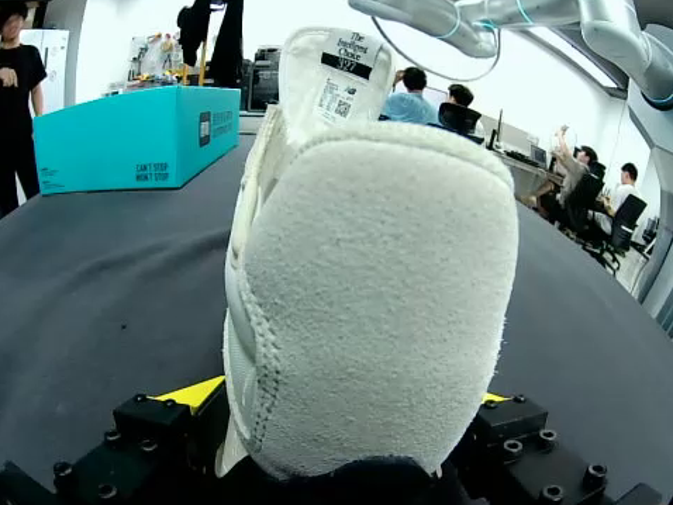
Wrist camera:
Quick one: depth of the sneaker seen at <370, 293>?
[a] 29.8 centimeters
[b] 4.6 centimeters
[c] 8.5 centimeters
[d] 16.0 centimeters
b

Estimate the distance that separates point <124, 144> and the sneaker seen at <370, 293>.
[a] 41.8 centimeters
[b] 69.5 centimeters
a

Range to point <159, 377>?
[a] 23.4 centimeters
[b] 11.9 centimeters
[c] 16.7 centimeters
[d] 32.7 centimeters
b

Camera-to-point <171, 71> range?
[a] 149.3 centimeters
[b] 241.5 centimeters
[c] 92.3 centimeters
b

